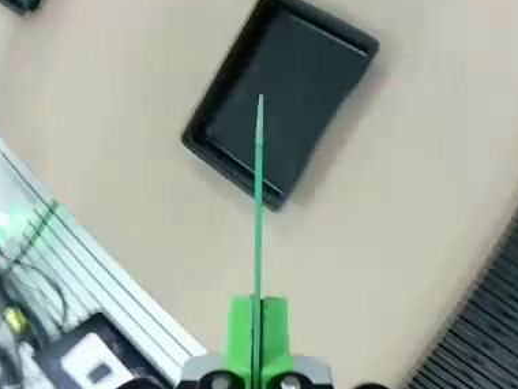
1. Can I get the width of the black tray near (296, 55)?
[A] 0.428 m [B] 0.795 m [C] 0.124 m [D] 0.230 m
[C]
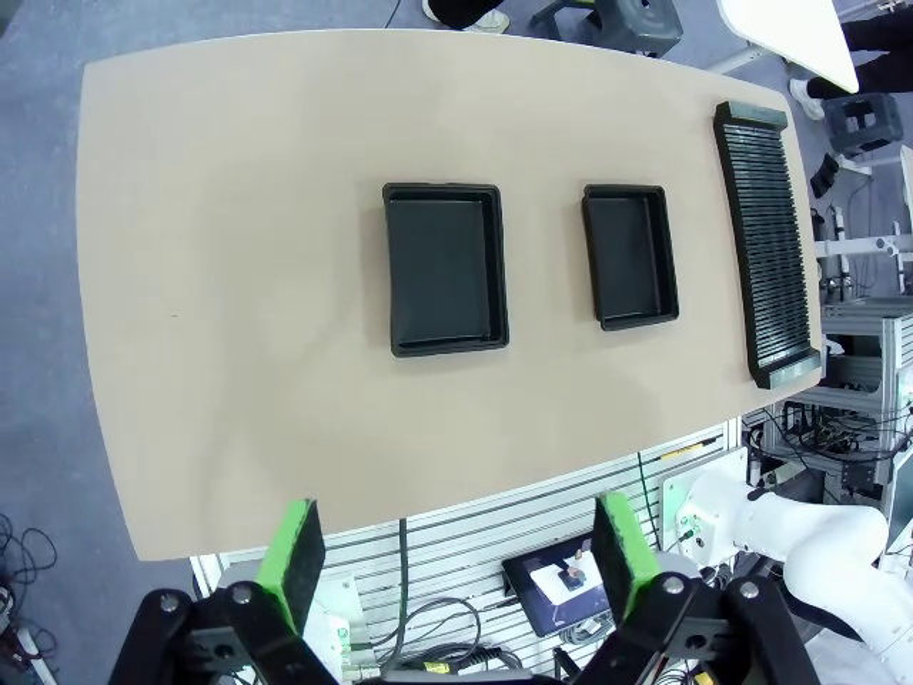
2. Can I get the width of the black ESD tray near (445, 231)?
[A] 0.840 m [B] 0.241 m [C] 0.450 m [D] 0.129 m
[D]
